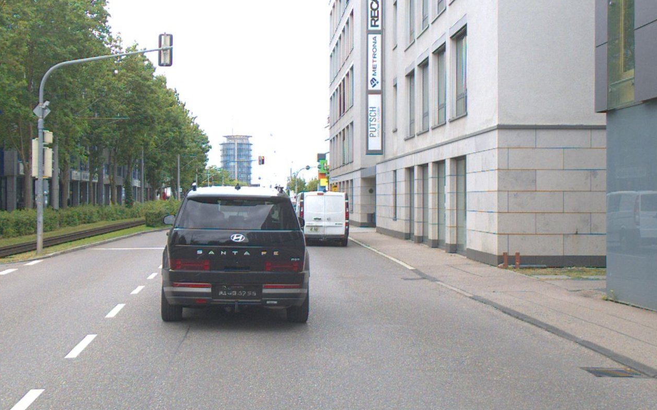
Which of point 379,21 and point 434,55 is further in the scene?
point 379,21

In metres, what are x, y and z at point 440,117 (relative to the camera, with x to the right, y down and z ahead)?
(3.79, -2.82, 28.69)

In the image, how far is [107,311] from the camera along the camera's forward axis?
1182 centimetres

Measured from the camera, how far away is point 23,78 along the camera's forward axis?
44355 mm

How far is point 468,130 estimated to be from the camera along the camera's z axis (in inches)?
940

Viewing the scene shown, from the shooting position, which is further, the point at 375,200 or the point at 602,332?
the point at 375,200

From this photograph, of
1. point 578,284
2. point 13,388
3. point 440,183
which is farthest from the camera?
point 440,183

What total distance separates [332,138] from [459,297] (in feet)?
178

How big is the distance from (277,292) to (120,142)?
58.5 meters

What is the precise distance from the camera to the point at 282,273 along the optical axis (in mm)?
9622

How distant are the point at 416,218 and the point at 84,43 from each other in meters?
21.1

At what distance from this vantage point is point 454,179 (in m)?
26.0

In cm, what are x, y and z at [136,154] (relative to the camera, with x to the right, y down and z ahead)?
(-1635, -411, 7070)

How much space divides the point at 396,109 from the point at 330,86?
34.8 metres

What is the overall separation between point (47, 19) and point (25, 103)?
878 cm

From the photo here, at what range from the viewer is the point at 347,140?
191 ft

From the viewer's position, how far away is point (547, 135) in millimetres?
20791

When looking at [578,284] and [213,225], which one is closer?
[213,225]

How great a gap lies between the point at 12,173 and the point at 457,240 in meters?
35.6

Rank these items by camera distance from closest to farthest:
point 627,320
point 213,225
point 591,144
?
point 213,225 < point 627,320 < point 591,144

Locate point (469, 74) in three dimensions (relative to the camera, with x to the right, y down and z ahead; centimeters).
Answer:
(392, -347, 2367)

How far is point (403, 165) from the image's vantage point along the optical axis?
34.9 m

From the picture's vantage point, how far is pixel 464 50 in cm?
2600
